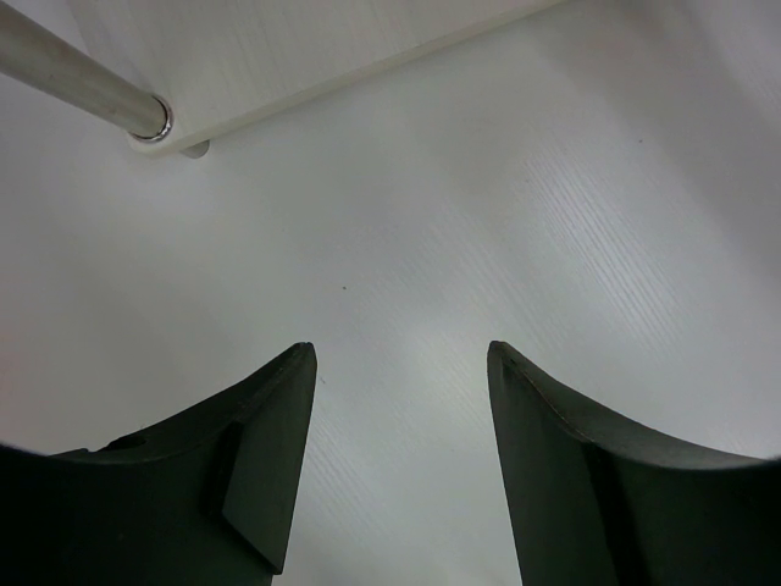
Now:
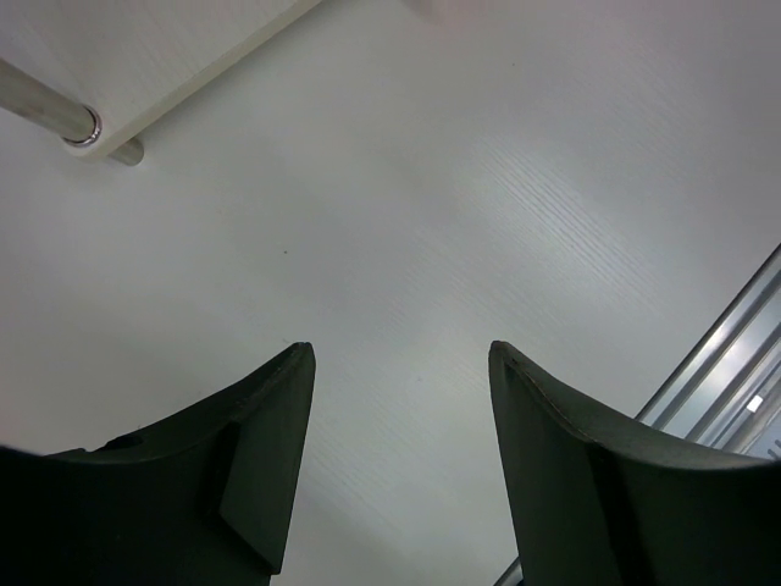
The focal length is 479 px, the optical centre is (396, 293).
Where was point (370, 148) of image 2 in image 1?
[455, 204]
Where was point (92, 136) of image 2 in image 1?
[160, 133]
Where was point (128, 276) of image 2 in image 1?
[163, 278]
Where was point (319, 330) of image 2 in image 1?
[352, 384]
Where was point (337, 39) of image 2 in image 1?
[449, 75]
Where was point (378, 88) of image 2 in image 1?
[480, 141]
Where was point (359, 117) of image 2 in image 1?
[451, 168]
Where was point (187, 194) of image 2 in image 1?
[245, 206]
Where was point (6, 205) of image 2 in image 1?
[49, 170]
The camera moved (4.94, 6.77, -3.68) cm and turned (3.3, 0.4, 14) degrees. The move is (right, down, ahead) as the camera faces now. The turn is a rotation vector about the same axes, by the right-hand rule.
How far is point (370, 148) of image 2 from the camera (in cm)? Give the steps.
In image 1: (455, 204)
Lens distortion: small
Without the rotation = (455, 204) rotated by (-3.3, -0.4, -14) degrees = (431, 221)
Shift in y = 221 − 148 = 73 px
Pixels from centre = 221 − 293 = -72 px
Depth = (focal length × move down − pixels from centre × move ahead) / shift = (479 × 6.77 − (-72) × (-3.68)) / 73 = (3242.83 − 264.96) / 73 = 2977.87 / 73 = 40.8 cm
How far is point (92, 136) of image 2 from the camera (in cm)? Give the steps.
In image 1: (160, 133)
Lens distortion: small
Without the rotation = (160, 133) rotated by (-3.3, -0.4, -14) degrees = (131, 223)
Shift in y = 223 − 136 = 87 px
Pixels from centre = 223 − 293 = -70 px
Depth = (focal length × move down − pixels from centre × move ahead) / shift = (479 × 6.77 − (-70) × (-3.68)) / 87 = (3242.83 − 257.6) / 87 = 2985.23 / 87 = 34.3 cm
